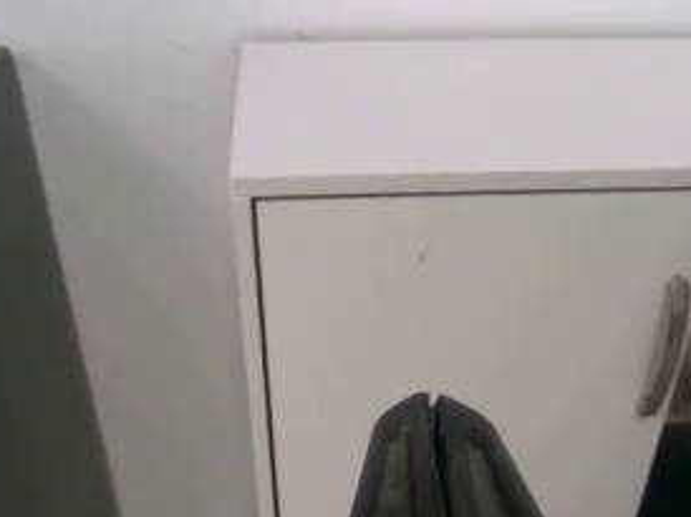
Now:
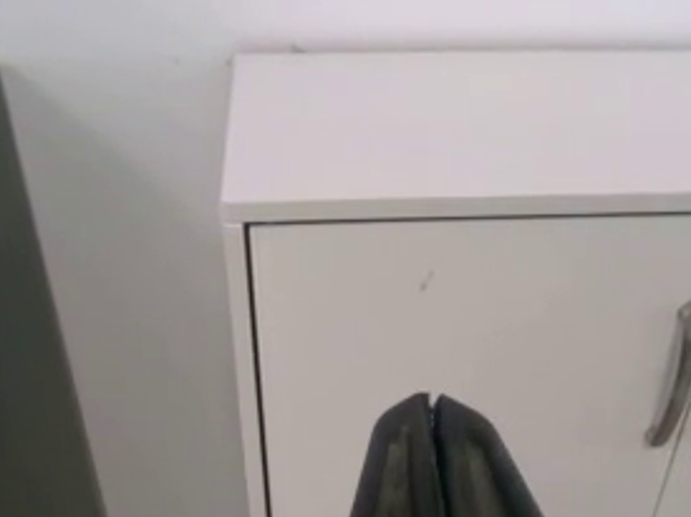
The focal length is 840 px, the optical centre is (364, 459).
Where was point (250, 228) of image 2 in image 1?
[257, 202]
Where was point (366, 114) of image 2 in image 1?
[368, 99]
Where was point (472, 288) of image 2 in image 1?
[469, 263]
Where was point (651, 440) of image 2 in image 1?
[643, 410]
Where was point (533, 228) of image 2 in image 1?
[526, 205]
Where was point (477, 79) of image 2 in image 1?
[475, 67]
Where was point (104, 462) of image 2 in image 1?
[113, 444]
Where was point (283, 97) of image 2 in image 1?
[288, 83]
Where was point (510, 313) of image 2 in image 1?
[505, 288]
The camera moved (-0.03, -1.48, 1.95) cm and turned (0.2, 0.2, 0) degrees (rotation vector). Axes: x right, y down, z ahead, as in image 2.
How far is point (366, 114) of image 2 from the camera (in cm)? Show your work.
In image 1: (368, 99)
Lens distortion: small
Corrected for the turn = (368, 99) rotated by (-0.2, -0.2, 0) degrees = (365, 102)
Shift in y = 102 - 114 = -12 px
Pixels from centre = 102 - 459 = -357 px
Depth = (focal length · move down - pixels from centre · move ahead) / shift = (840 · (-1.48) - (-357) · 1.95) / (-12) = (-1243.2 - (-696.15)) / (-12) = -547.05 / (-12) = 45.6 cm
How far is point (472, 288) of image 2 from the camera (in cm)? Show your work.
In image 1: (469, 263)
Lens distortion: small
Corrected for the turn = (469, 263) rotated by (-0.2, -0.2, 0) degrees = (466, 266)
Shift in y = 266 - 288 = -22 px
Pixels from centre = 266 - 459 = -193 px
Depth = (focal length · move down - pixels from centre · move ahead) / shift = (840 · (-1.48) - (-193) · 1.95) / (-22) = (-1243.2 - (-376.35)) / (-22) = -866.85 / (-22) = 39.4 cm
